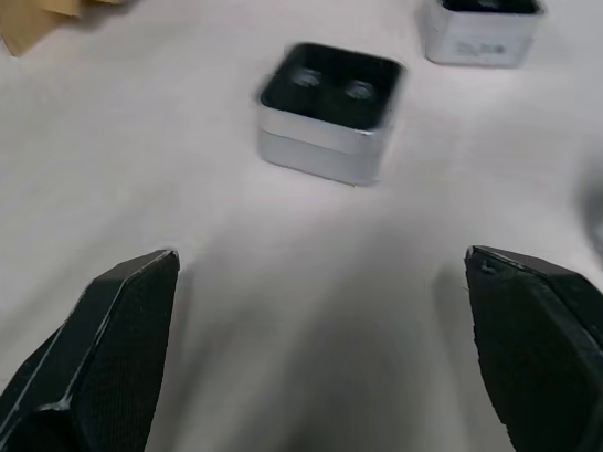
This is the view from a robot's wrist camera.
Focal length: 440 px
I need to know: is pixel column 168, row 324 nearer the camera than pixel column 30, row 265 is? (Y/N)

Y

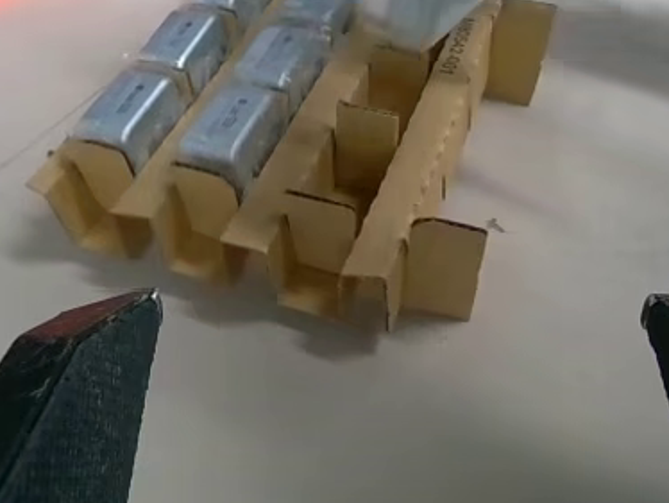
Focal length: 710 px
I need to know: is pixel column 487, row 47 nearer the camera than pixel column 143, row 90 is? (Y/N)

N

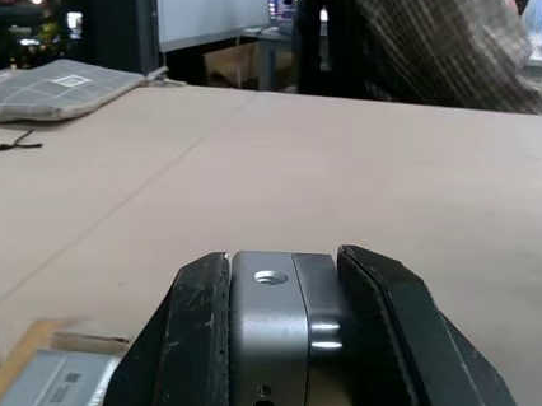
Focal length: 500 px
I need to know: is pixel column 211, row 368 nearer the camera than pixel column 423, row 33 is? (Y/N)

Y

